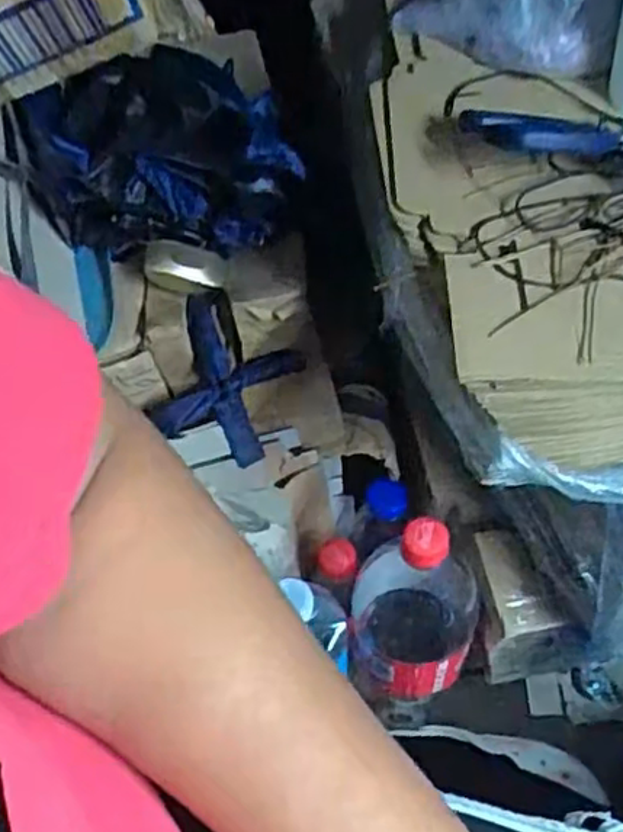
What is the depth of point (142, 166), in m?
0.522
